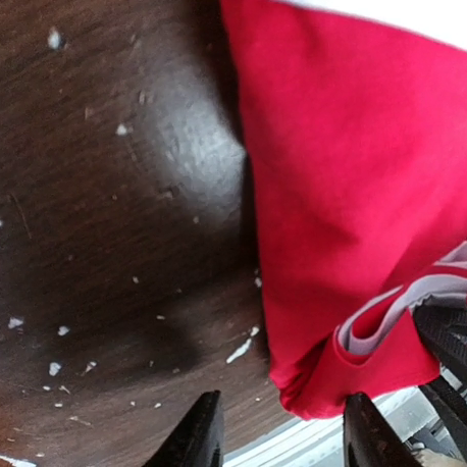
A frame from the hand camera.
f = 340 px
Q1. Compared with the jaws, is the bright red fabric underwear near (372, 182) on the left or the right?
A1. Right.

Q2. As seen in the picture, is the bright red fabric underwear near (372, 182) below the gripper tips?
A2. No.

